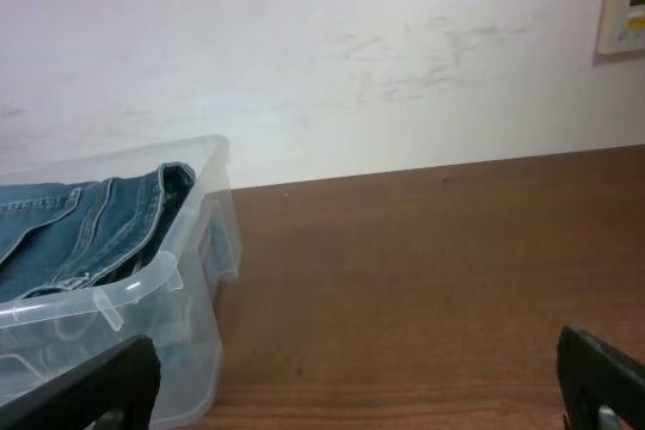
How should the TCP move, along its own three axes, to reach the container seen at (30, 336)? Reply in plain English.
It's 0.176 meters to the left, 0.082 meters down and 0.095 meters forward.

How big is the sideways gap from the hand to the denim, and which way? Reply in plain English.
0.240 meters to the left.

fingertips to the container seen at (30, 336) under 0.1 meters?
no

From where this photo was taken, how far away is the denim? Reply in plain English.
Its depth is about 0.325 meters.

